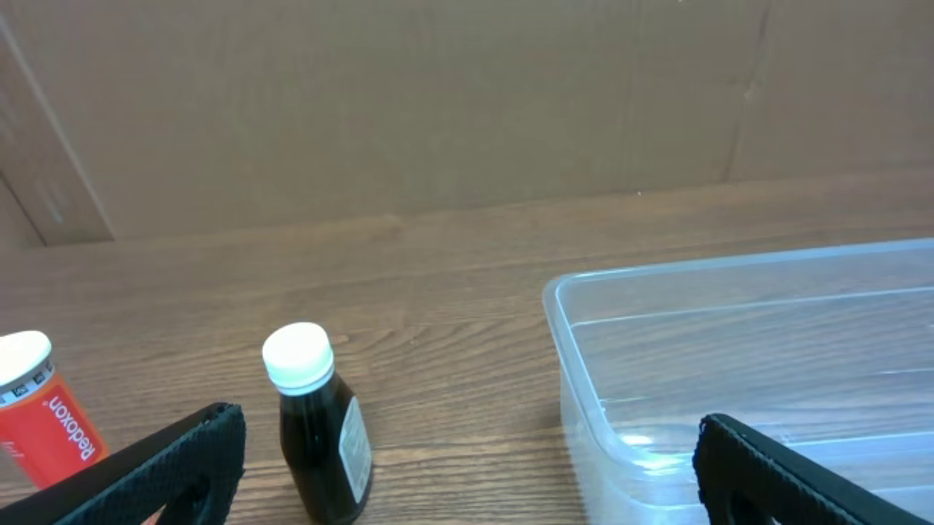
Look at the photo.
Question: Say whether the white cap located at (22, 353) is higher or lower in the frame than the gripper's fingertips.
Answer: The white cap located at (22, 353) is higher in the frame.

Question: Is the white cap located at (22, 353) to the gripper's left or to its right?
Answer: The white cap located at (22, 353)? left.

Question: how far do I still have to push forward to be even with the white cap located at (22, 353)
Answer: 81 millimeters or so.

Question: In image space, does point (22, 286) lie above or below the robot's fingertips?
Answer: Point (22, 286) appears above the robot's fingertips in the photo.

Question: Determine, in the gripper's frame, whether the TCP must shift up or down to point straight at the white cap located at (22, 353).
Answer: Move the gripper down.

